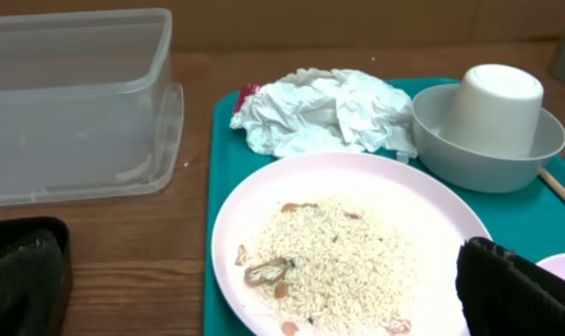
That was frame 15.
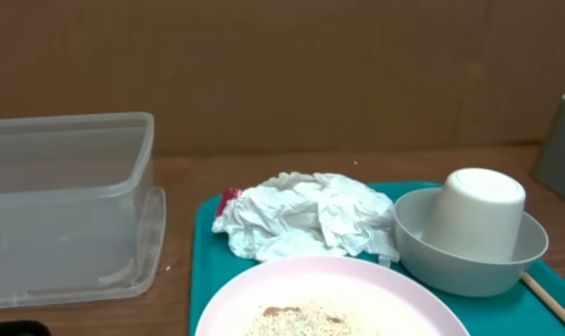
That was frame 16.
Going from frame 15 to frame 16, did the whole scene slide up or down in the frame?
down
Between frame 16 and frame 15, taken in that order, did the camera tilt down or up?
down
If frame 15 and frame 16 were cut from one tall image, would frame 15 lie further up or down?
down
